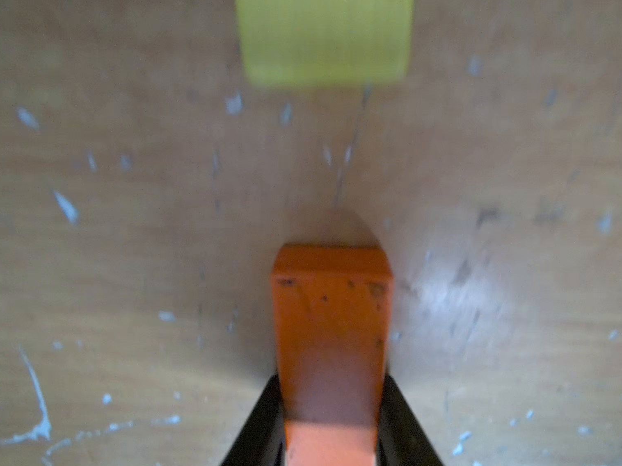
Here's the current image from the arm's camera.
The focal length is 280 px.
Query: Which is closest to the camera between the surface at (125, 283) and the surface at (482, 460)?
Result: The surface at (125, 283)
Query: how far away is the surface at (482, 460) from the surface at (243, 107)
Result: 14.6 cm
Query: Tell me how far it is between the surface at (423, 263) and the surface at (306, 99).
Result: 4.9 cm
